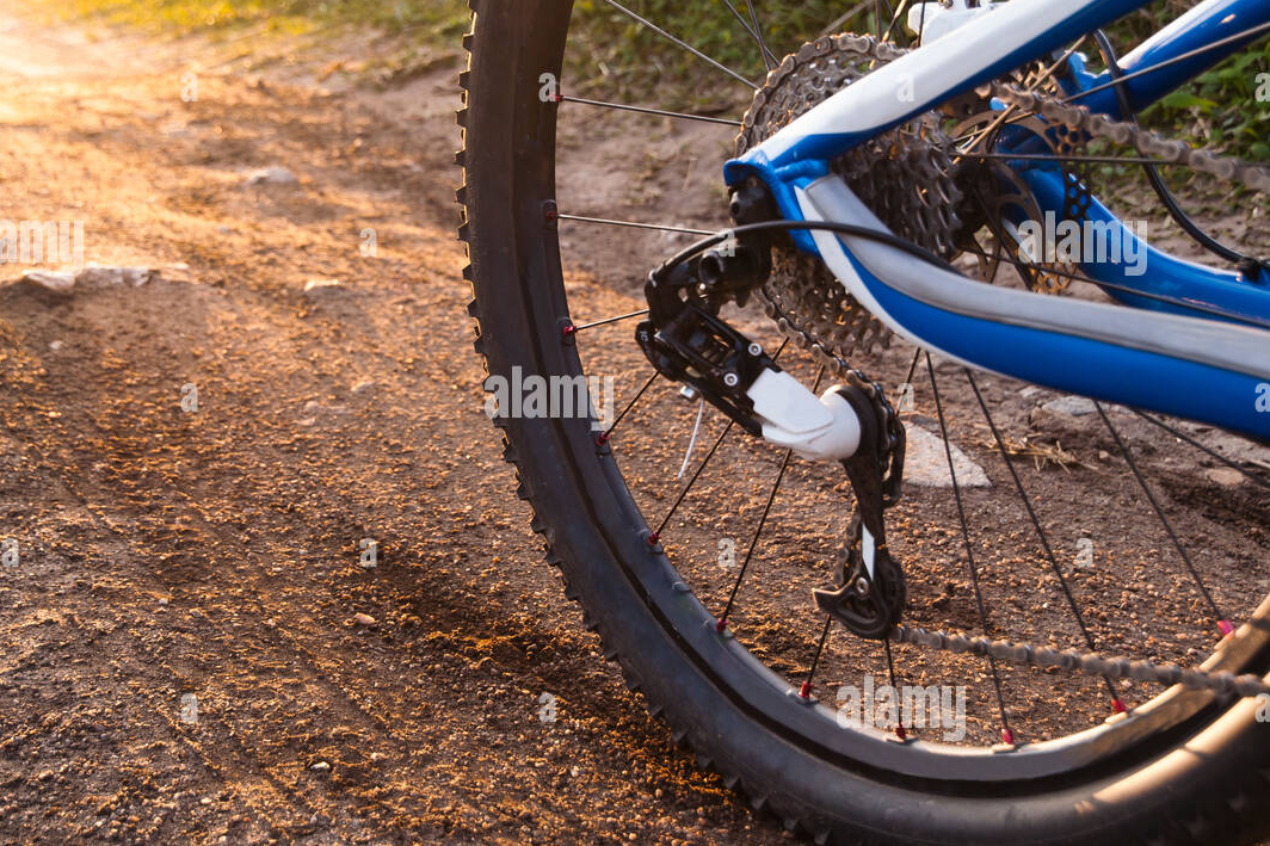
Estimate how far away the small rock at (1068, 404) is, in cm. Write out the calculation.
Opposite edges: (1040, 407), (1095, 407)
True size ~ 13.8 cm
Size in pixels = 1095 - 1040 = 55 px
Focal length ~ 1150 px
Depth = focal length * true size / size in pixels = 1150 * 13.8 / 55 = 288.5 cm
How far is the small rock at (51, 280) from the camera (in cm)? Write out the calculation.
Opposite edges: (21, 275), (75, 286)
True size ~ 15.9 cm
Size in pixels = sqrt((75 - 21)**2 + (286 - 275)**2) = 55 px
Depth = focal length * true size / size in pixels = 1150 * 15.9 / 55 = 332.5 cm
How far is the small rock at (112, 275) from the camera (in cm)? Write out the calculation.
Opposite edges: (77, 275), (151, 278)
True size ~ 22.2 cm
Size in pixels = sqrt((151 - 77)**2 + (278 - 275)**2) = 74 px
Depth = focal length * true size / size in pixels = 1150 * 22.2 / 74 = 345.0 cm
